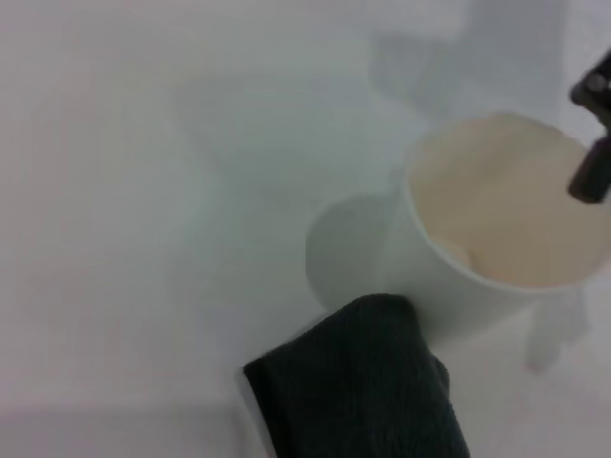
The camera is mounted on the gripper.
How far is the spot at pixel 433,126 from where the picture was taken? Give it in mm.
303 mm
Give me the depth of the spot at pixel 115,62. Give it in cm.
29.1 cm
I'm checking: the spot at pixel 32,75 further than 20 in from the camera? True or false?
false
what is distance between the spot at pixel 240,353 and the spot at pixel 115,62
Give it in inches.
6.3 in
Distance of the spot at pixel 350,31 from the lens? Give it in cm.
32.7 cm
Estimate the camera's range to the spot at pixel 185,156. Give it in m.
0.271 m
